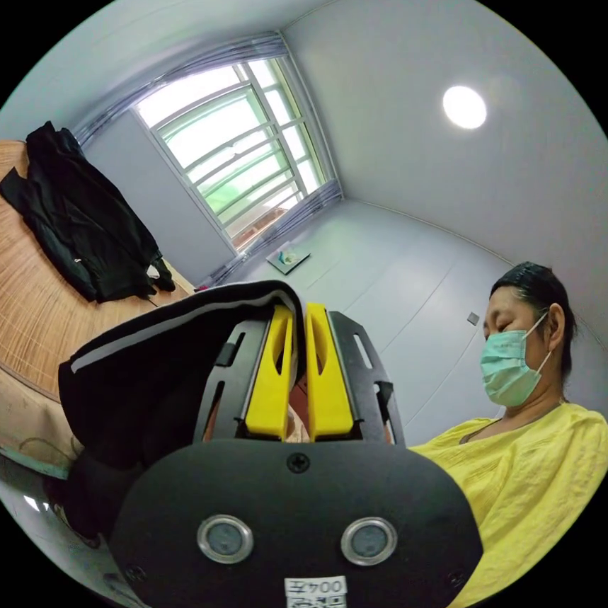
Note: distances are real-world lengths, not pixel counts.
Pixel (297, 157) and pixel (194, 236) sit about 2.17 m from each other.
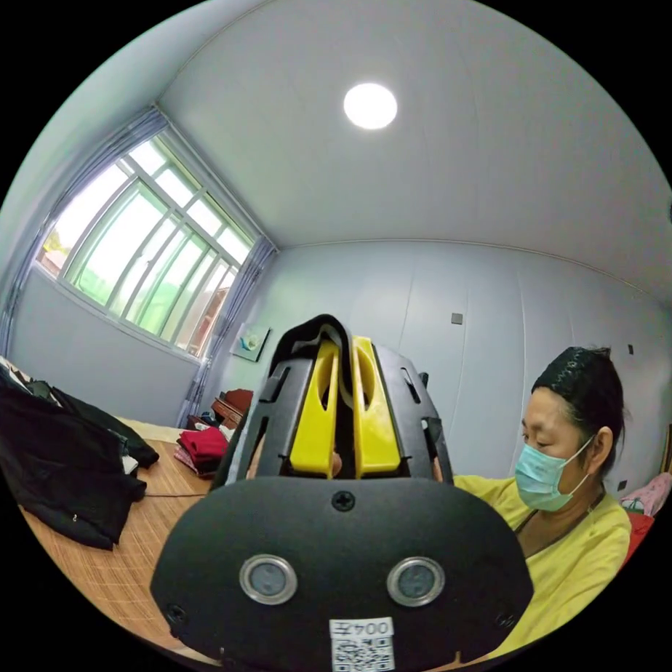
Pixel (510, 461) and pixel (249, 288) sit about 4.06 m from each other.
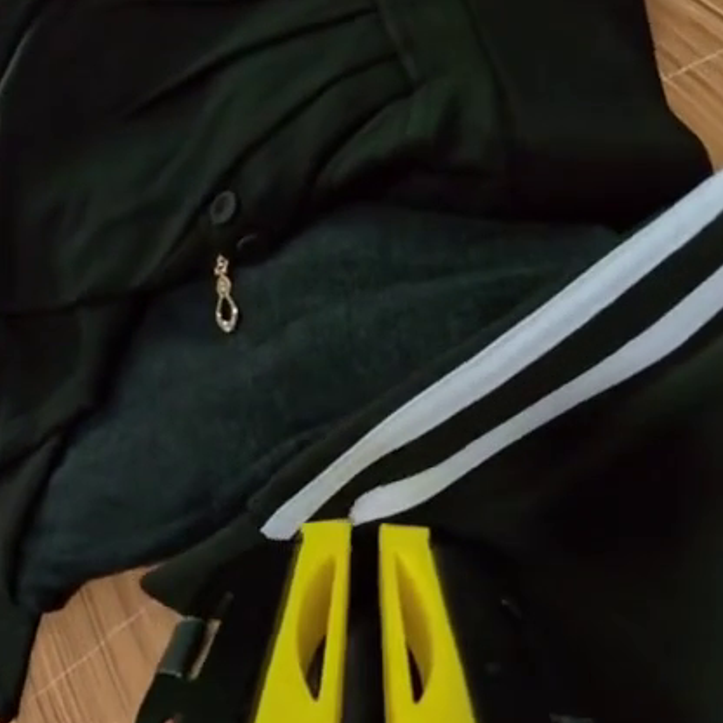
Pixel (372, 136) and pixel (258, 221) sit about 0.06 m from each other.
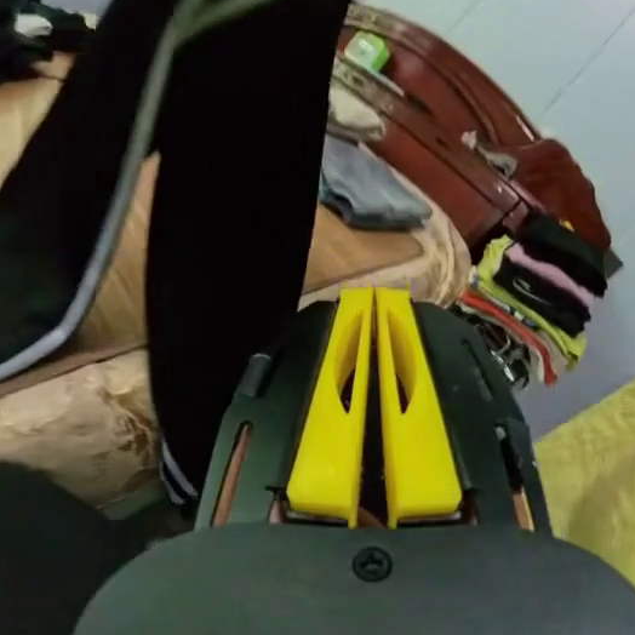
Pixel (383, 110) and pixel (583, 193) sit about 0.87 m from each other.
